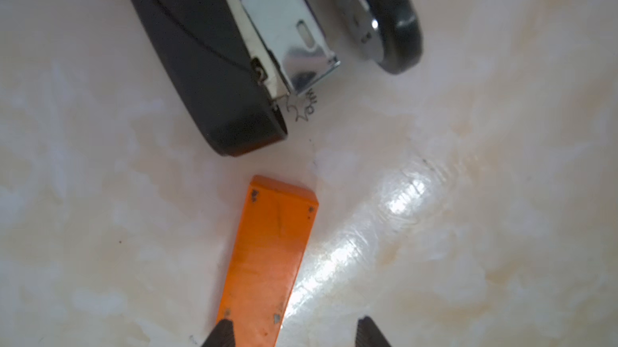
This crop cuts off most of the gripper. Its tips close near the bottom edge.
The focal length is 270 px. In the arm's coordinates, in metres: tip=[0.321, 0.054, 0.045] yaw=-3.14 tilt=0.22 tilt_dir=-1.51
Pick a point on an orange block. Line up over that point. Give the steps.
Orange block: pixel (271, 269)
Spot straight below the gripper: (292, 295)
Gap right in the image ≈ -0.009 m
Gap up in the image ≈ 0.012 m
Image right, in the arm's axes = (cos(yaw), sin(yaw)) = (cos(-3.14), sin(-3.14)) = (-1.000, -0.002)
Image up, in the arm's axes = (-sin(yaw), cos(yaw)) = (0.002, -1.000)
Move = gap right * image right + gap up * image up = -0.009 * (-1.000, -0.002) + 0.012 * (0.002, -1.000) = (0.009, -0.012) m
Goal = tip + move = (0.321, 0.054) + (0.009, -0.012) = (0.330, 0.042) m
Length of the move = sqrt(0.009^2 + (-0.012)^2) = 0.015 m
Already lined up (within 0.02 m)? 0.015 < 0.02, so yes
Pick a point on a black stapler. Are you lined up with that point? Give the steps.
Black stapler: pixel (208, 49)
Spot straight below the gripper: (292, 295)
Gap right in the image ≈ -0.026 m
Gap up in the image ≈ 0.088 m
Image right, in the arm's axes = (cos(yaw), sin(yaw)) = (cos(-3.14), sin(-3.14)) = (-1.000, -0.002)
Image up, in the arm's axes = (-sin(yaw), cos(yaw)) = (0.002, -1.000)
Move = gap right * image right + gap up * image up = -0.026 * (-1.000, -0.002) + 0.088 * (0.002, -1.000) = (0.026, -0.088) m
Goal = tip + move = (0.321, 0.054) + (0.026, -0.088) = (0.347, -0.034) m
Length of the move = sqrt(0.026^2 + (-0.088)^2) = 0.092 m
Lined up (within 0.02 m)? 0.092 >= 0.02, so no
